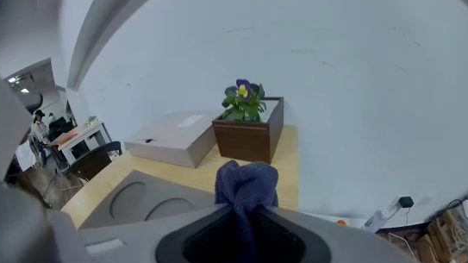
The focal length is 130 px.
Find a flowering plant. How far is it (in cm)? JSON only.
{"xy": [245, 97], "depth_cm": 24.0}
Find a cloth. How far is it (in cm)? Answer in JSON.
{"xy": [246, 187], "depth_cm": 10.1}
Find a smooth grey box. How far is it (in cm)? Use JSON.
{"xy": [179, 138], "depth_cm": 30.2}
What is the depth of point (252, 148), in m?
0.27
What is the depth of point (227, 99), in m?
0.28
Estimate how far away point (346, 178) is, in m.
0.44
